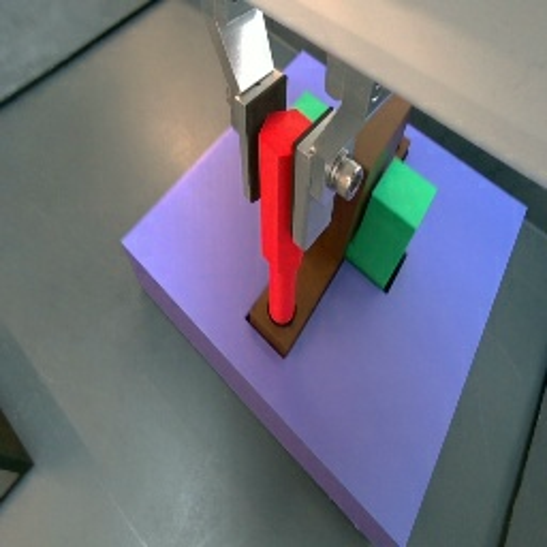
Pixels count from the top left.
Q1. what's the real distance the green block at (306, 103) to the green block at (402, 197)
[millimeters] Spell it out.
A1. Seventy-eight millimetres.

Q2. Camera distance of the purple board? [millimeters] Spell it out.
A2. Two hundred seven millimetres.

